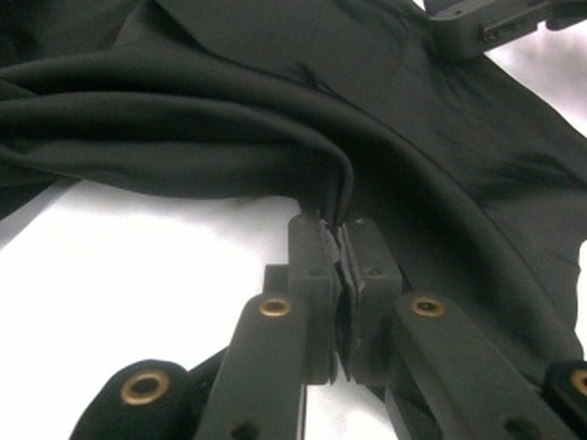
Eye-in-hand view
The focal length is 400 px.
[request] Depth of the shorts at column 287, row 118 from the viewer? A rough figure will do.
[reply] ~13 centimeters.
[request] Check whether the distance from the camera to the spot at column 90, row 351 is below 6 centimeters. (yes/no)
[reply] No.
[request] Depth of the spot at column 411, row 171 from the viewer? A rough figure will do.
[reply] ~14 centimeters.
